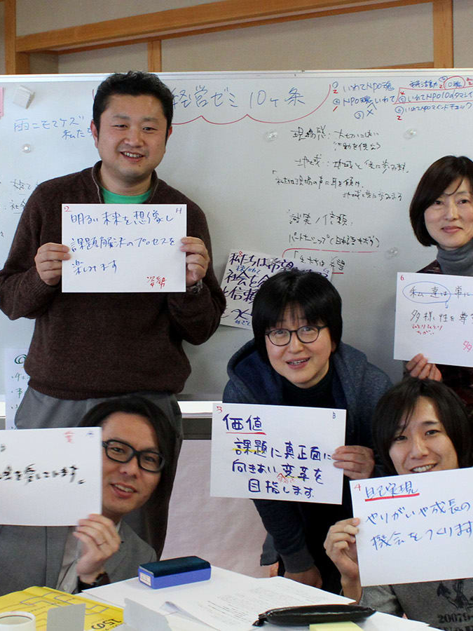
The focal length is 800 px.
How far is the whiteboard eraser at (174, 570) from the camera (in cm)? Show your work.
Endpoints: (138, 578), (210, 566)
Physical span ≈ 12.6 cm
Span in the image = √((210 - 138)² + (578 - 566)²) = 73 px
Depth = focal length · physical span / span in the image = 800 · 12.6 / 73 = 138.1 cm
